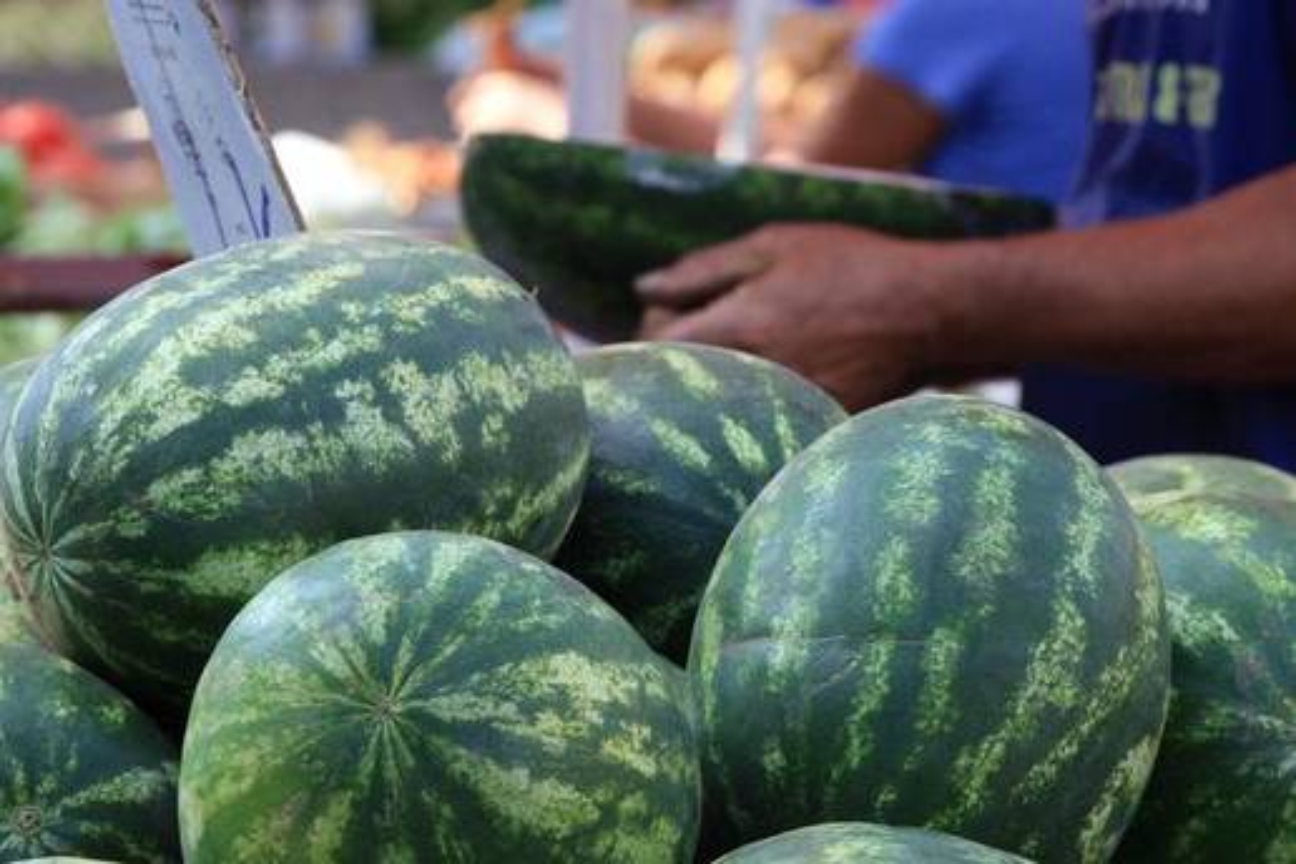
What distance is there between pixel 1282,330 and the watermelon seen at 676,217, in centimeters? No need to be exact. 35 cm
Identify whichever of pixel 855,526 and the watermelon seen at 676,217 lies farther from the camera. Looks like the watermelon seen at 676,217.
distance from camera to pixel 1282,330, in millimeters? It's about 1656 mm away.
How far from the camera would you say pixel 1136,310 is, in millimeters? Around 1665 mm.
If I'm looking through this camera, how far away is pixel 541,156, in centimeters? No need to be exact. Looks like 169 cm.
